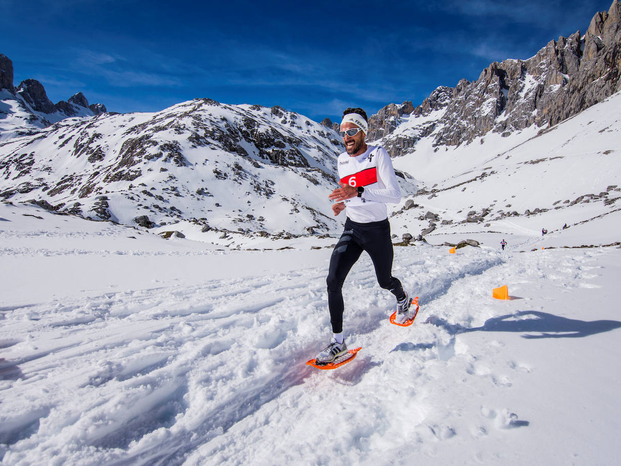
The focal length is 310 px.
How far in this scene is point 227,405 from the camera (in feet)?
8.92

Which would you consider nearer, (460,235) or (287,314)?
(287,314)

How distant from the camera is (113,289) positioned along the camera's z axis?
18.8ft

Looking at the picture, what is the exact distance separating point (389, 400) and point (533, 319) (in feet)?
8.79

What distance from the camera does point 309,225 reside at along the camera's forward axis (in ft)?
193

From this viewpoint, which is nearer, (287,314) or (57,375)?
(57,375)

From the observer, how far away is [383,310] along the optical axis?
196 inches

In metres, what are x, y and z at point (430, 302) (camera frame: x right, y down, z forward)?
(2.16, 1.26, 5.48)

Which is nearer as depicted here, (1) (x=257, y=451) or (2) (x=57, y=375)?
(1) (x=257, y=451)

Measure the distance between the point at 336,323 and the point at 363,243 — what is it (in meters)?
1.00

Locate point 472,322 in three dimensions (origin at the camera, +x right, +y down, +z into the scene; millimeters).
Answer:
(2206, 1223, 4121)

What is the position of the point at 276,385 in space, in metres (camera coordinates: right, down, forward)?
(-0.33, 1.51, 3.08)

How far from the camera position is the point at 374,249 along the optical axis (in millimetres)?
3796

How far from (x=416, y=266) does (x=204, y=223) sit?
151 feet

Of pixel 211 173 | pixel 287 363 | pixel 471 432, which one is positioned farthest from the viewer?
pixel 211 173

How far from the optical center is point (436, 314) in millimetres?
4595

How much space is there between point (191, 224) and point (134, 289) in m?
39.3

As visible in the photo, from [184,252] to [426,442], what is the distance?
41.4 feet

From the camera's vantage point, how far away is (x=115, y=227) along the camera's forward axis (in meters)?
23.8

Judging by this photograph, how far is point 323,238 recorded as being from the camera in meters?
27.0

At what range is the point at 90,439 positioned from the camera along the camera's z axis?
7.15 ft

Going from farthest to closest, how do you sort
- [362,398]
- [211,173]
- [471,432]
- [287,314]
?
1. [211,173]
2. [287,314]
3. [362,398]
4. [471,432]

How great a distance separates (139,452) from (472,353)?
2.97 m
